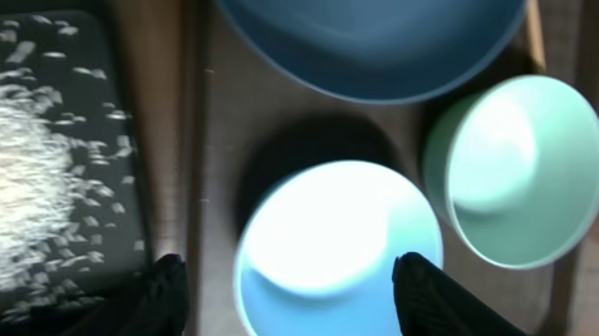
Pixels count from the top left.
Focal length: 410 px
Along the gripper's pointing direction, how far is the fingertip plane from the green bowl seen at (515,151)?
0.187 m
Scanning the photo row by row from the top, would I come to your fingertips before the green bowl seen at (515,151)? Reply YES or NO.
NO
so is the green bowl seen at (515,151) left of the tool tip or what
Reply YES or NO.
NO
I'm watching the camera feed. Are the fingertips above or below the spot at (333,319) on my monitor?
above
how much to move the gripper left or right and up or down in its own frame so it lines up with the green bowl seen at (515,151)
0.165 m to the right / 0.070 m down
